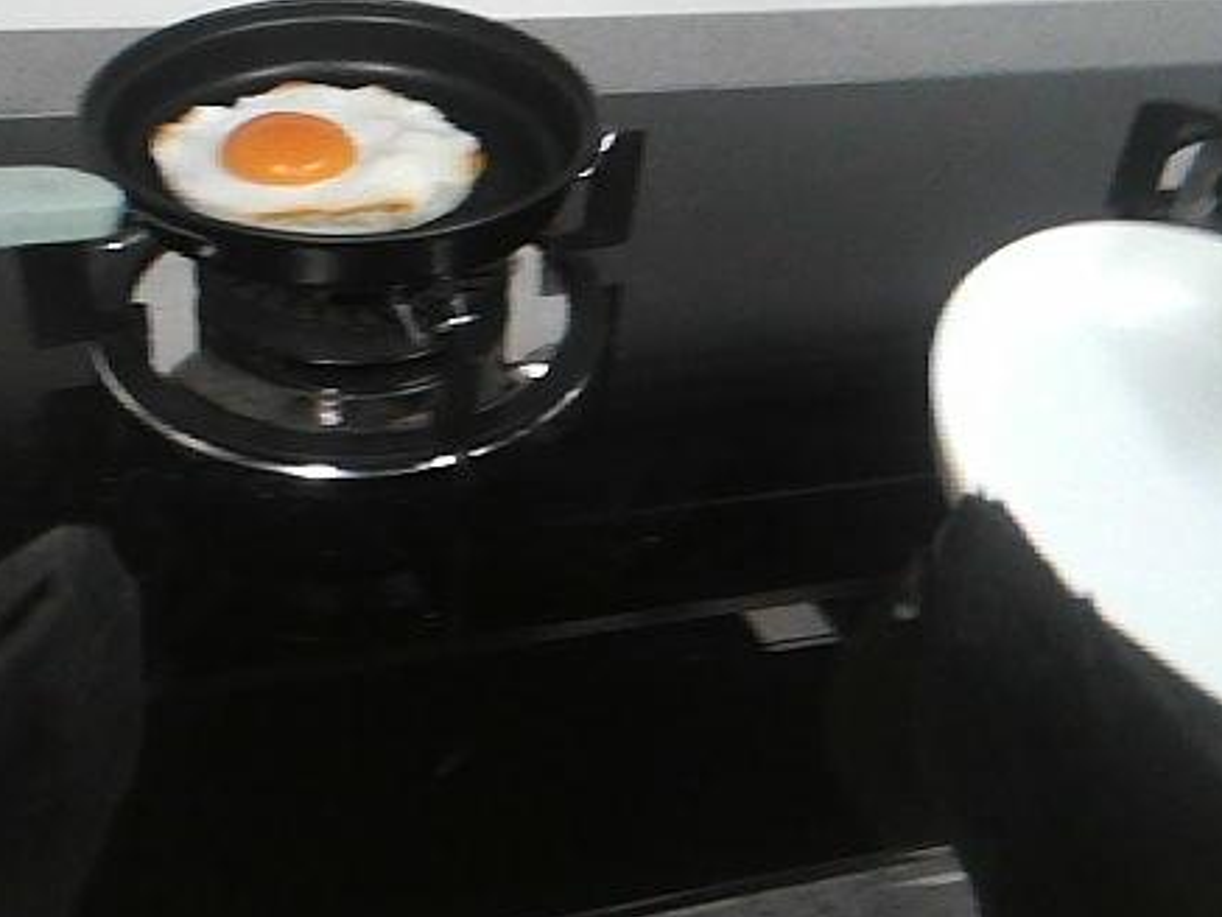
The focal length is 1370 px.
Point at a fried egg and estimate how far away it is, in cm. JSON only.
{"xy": [300, 155], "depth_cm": 43.9}
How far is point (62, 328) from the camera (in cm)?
44.5
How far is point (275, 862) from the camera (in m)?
0.322
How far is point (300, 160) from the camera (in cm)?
43.8
